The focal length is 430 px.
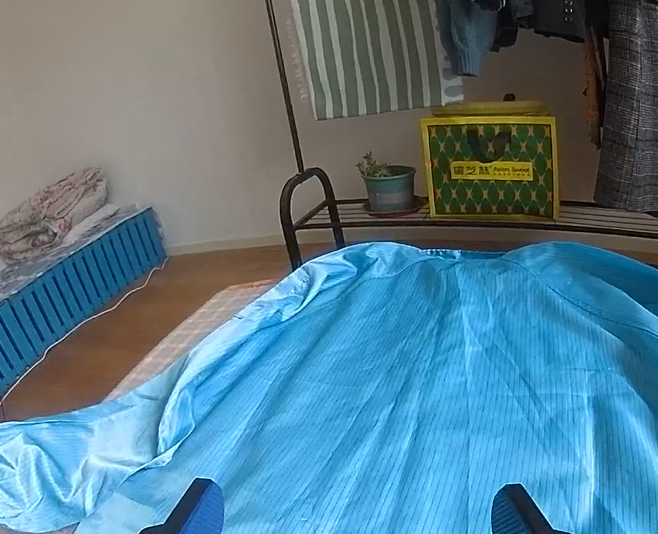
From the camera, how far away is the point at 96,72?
188.6 cm

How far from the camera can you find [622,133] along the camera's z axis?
740 millimetres

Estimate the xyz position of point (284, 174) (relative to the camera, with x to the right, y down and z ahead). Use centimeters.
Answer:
(-18.6, -39.7, 181.4)

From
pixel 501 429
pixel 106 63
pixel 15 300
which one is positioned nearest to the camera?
pixel 501 429

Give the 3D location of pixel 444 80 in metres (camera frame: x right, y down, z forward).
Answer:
(0.282, -0.495, 1.021)

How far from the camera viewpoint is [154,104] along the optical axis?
1876mm

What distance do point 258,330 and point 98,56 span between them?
2.086m

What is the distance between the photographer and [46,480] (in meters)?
0.363

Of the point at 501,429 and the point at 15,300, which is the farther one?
the point at 15,300

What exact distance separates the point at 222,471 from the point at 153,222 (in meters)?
2.028

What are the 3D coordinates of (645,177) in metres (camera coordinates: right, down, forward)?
(0.685, -0.244, 0.766)

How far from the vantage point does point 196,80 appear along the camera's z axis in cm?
174.7

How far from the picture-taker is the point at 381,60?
1077 millimetres

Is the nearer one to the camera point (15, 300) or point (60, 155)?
point (15, 300)

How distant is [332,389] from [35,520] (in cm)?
37.9

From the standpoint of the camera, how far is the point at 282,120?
5.575ft

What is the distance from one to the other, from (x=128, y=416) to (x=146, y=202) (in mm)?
1892

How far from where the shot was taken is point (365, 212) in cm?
131.1

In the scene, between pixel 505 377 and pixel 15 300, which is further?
pixel 15 300

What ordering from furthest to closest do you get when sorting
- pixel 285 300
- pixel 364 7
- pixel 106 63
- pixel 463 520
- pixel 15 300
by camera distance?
1. pixel 106 63
2. pixel 15 300
3. pixel 364 7
4. pixel 285 300
5. pixel 463 520

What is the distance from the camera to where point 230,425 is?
42.2cm

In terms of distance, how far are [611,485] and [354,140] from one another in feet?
4.812

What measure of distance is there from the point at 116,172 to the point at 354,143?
4.458 feet
